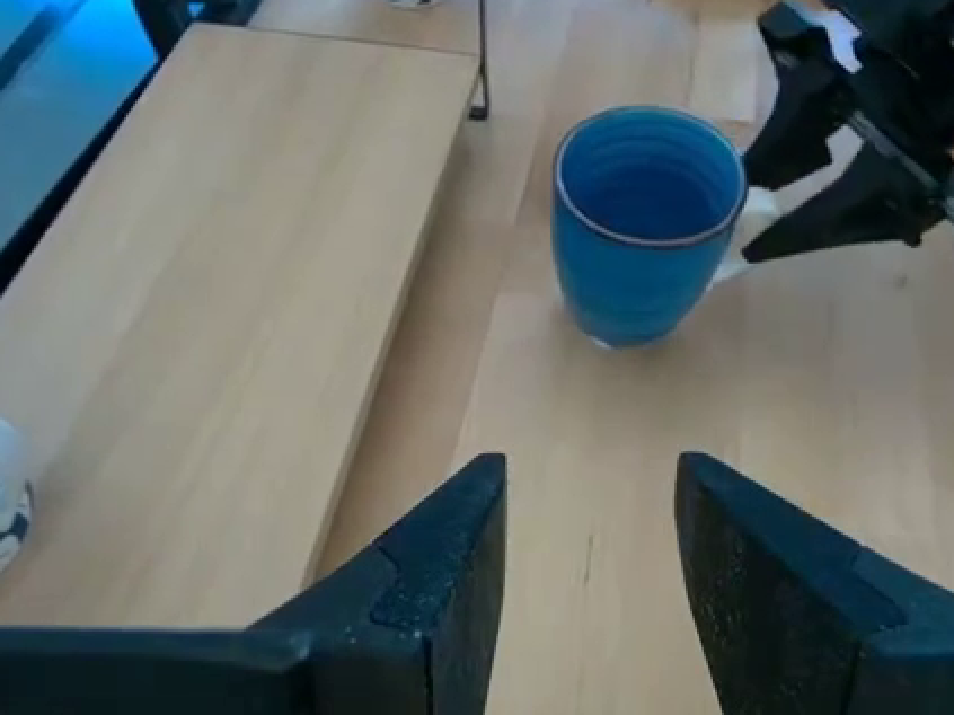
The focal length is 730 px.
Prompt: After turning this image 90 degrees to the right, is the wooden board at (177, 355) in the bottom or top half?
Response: top

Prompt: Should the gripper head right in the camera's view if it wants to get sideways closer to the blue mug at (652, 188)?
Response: yes

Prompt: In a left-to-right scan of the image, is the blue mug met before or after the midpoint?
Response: after

